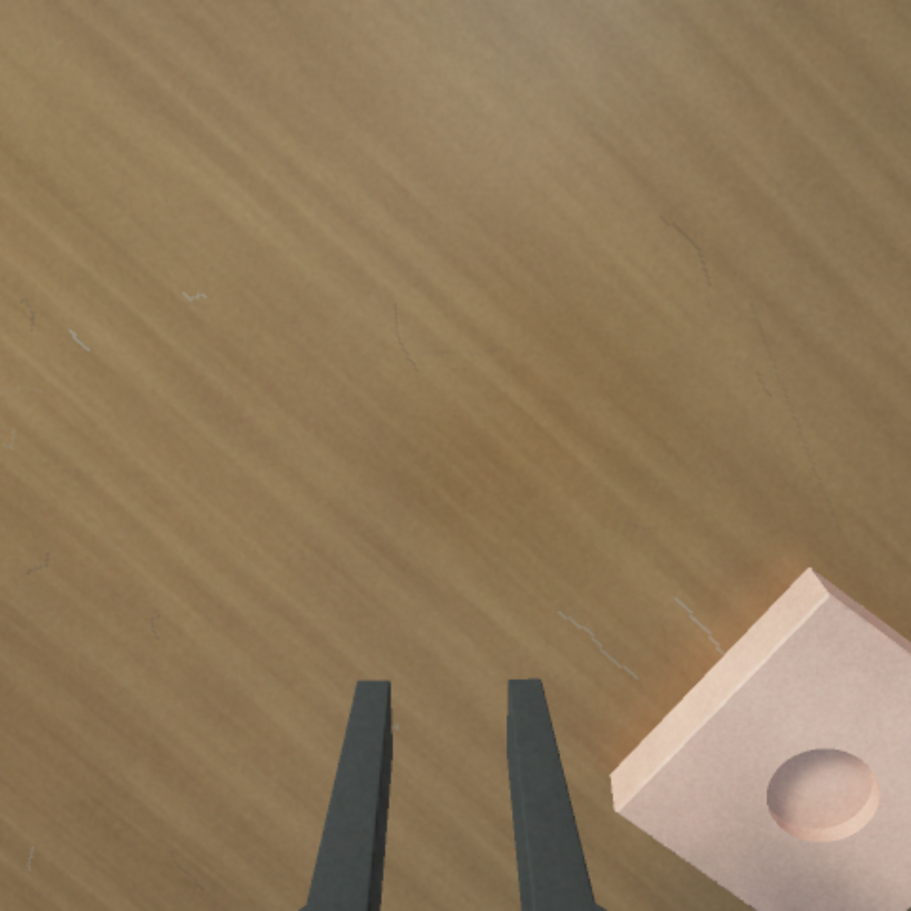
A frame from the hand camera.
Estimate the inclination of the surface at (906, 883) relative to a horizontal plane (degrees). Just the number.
0
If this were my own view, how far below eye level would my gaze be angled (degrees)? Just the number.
73
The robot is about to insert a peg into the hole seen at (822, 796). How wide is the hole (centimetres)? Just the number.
2
